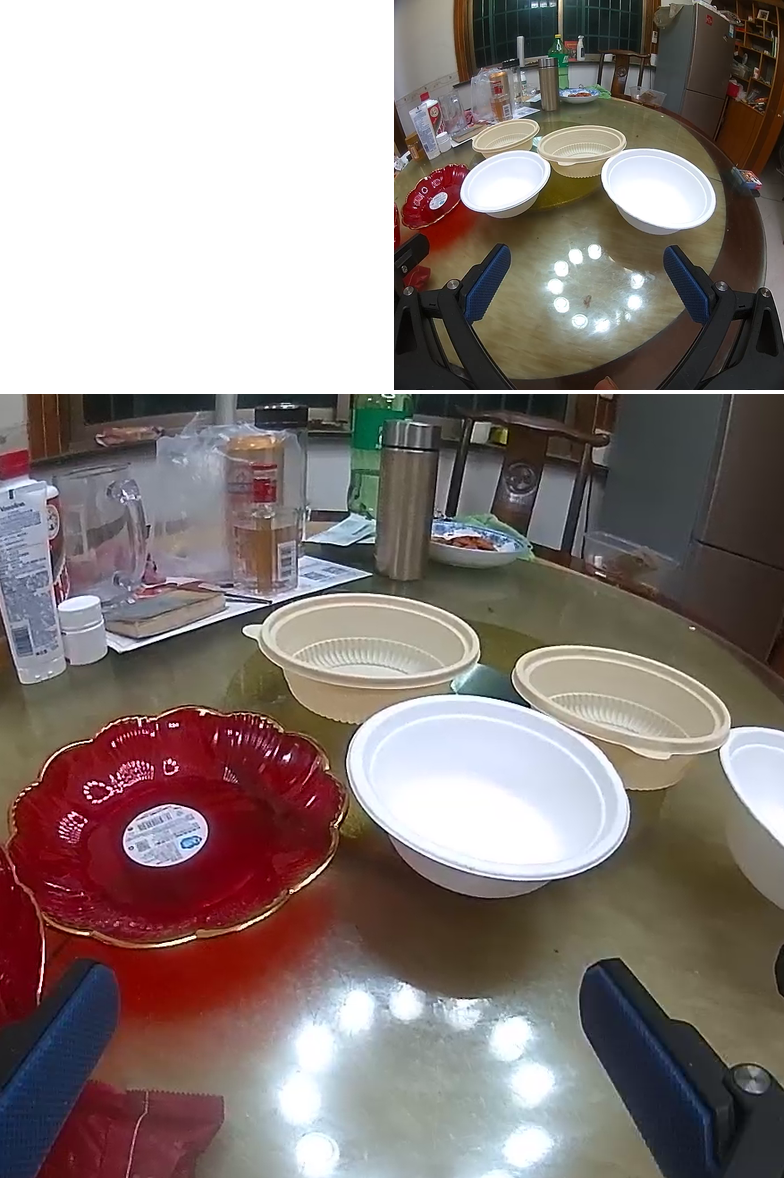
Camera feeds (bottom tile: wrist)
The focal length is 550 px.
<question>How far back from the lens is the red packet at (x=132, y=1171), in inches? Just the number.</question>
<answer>5.8</answer>
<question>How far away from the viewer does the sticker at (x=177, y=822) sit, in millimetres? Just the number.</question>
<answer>269</answer>
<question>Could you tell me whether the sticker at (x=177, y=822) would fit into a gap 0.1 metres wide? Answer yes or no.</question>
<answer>yes</answer>
